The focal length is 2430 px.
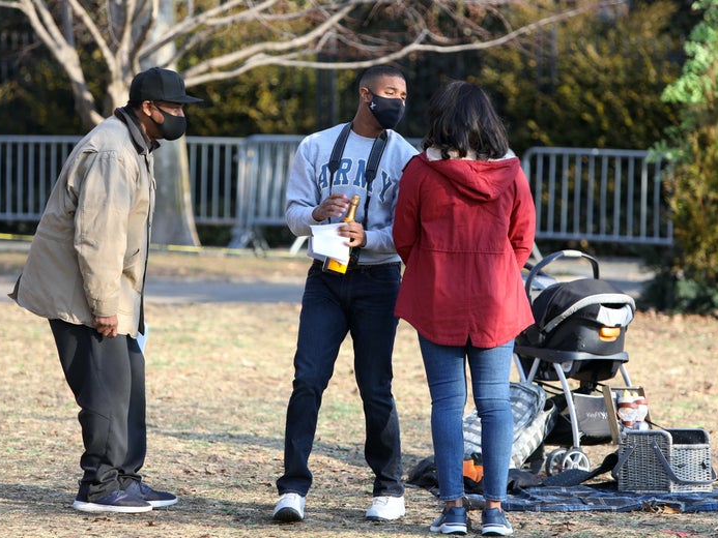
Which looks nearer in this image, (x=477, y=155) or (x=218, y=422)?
(x=477, y=155)

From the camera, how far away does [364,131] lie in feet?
31.9

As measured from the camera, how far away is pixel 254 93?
3519cm

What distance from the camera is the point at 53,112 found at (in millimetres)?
36728

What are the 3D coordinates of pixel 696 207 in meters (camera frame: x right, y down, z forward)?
(2.97, -0.54, 21.37)

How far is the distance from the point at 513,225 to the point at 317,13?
59.9ft

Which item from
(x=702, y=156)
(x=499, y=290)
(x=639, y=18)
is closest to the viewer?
(x=499, y=290)

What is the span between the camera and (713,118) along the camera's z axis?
21275 millimetres

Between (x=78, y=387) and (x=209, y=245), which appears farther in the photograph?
(x=209, y=245)

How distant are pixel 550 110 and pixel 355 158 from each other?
21515 mm

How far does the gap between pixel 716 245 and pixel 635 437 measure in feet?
36.6

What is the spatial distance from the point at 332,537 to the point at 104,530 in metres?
0.88

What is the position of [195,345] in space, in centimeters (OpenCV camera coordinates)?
(-126, 59, 1874)

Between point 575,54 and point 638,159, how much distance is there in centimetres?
178

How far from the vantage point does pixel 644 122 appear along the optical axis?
29712 mm

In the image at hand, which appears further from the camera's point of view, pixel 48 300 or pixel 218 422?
pixel 218 422

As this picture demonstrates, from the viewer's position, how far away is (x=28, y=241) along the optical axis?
3457 cm

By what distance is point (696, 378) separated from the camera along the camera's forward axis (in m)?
16.8

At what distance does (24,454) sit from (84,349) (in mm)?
2507

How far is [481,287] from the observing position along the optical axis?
29.4 feet

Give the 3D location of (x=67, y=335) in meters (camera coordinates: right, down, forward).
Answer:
(-1.15, 0.26, 9.56)

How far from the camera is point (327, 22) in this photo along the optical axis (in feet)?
85.2

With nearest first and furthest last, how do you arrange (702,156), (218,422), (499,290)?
(499,290) → (218,422) → (702,156)
